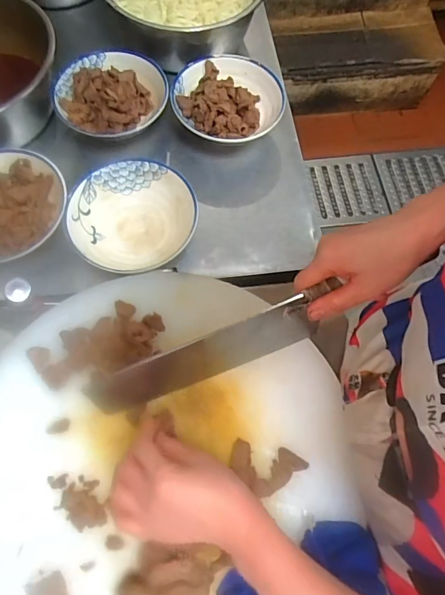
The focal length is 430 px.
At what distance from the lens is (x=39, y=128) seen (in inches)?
24.72

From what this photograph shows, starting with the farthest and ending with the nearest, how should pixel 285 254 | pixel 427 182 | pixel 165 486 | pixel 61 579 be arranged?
pixel 427 182
pixel 285 254
pixel 61 579
pixel 165 486

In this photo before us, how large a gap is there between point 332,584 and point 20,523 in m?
0.289

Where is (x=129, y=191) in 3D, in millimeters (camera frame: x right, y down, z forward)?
(-133, -152, 592)

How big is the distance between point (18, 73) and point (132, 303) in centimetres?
52.9

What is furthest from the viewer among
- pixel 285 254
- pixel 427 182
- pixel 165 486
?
pixel 427 182

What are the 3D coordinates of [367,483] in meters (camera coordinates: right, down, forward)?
(0.125, 0.160, 0.390)

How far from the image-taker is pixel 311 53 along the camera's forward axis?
62.00 inches

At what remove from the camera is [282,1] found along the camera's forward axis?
62.77 inches

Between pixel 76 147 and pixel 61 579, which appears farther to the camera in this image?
pixel 76 147

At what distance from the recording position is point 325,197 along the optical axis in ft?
5.246

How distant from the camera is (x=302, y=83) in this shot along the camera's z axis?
62.63 inches

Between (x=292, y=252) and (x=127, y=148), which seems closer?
(x=292, y=252)

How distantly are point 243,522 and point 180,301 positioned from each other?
0.234 meters

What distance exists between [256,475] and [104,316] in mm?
231

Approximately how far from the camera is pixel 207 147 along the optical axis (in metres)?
0.660

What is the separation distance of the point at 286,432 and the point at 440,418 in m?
0.209

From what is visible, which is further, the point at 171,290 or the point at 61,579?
the point at 171,290

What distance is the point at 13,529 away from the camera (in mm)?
420

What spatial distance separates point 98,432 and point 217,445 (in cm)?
12.3

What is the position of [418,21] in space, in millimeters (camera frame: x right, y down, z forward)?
(824, -1159, 1736)

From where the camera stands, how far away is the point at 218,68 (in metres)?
0.658

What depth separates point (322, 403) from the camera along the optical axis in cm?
46.2
